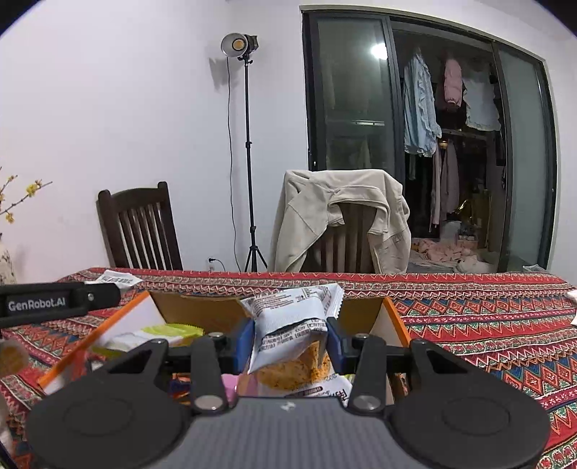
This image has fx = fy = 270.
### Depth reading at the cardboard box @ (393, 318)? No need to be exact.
27 cm.

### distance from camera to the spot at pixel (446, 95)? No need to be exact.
181 cm.

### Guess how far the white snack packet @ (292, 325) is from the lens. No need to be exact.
13 cm.

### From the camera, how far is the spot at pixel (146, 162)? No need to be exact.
95 cm.

